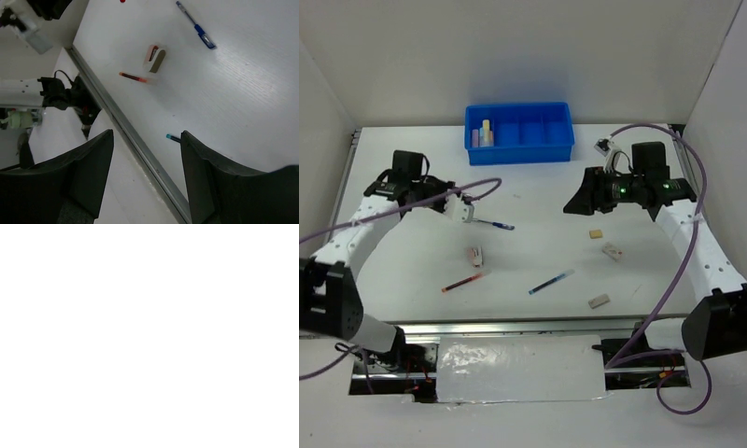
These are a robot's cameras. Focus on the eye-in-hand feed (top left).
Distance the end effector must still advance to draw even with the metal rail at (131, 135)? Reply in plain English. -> Approx. 0.187 m.
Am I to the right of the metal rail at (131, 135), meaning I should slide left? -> yes
